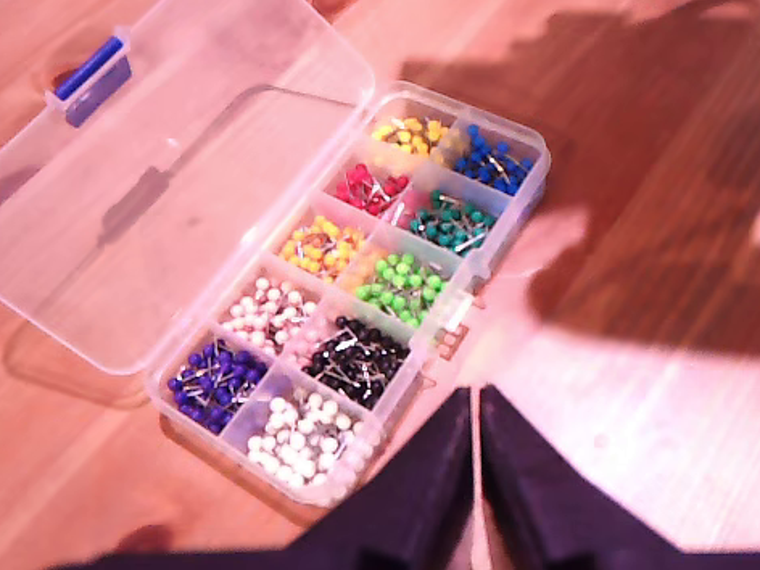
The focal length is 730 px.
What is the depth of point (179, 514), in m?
0.20
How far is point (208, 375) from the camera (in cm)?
20.7
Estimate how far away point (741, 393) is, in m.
0.20
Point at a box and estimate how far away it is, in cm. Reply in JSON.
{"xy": [158, 185], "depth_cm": 25.5}
